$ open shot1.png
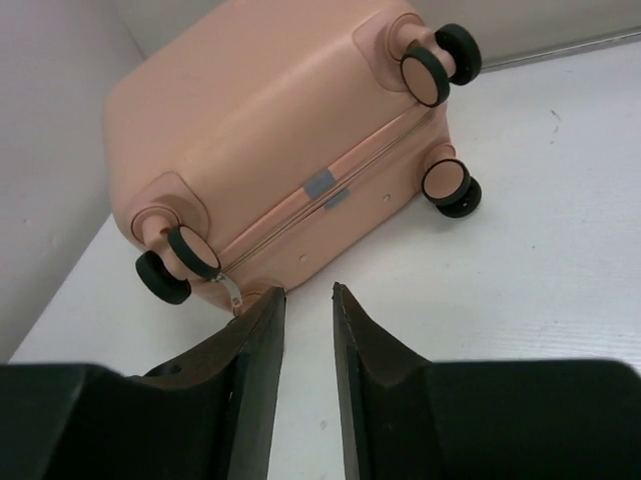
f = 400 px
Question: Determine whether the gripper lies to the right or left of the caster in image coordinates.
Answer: Right.

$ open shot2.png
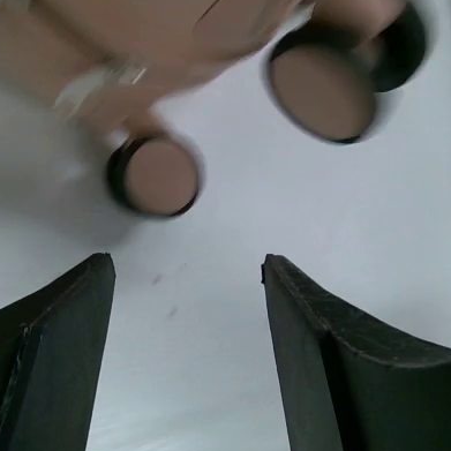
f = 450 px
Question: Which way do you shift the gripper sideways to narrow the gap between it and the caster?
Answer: Right.

